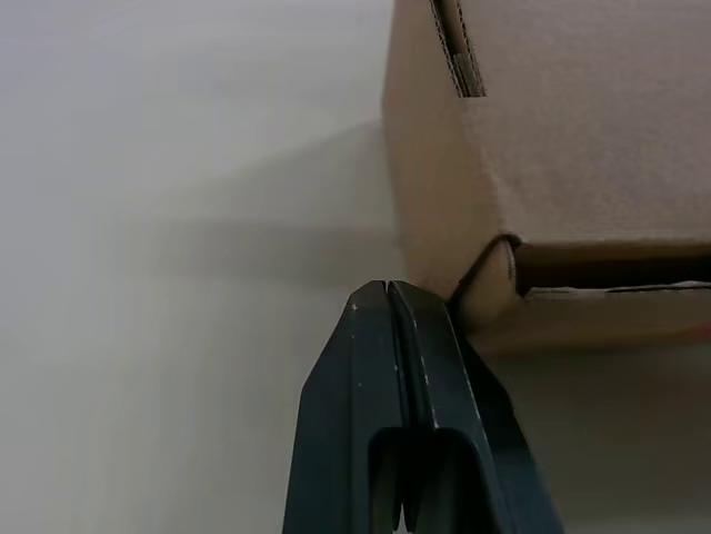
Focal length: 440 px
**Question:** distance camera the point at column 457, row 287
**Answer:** About 3.0 in from the camera.

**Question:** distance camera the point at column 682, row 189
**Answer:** About 2.7 in from the camera.

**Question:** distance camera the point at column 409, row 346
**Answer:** About 2.6 in from the camera.

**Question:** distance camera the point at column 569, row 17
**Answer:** About 3.4 in from the camera.

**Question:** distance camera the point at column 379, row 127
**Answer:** About 5.5 in from the camera.

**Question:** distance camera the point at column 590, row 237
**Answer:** About 2.4 in from the camera.

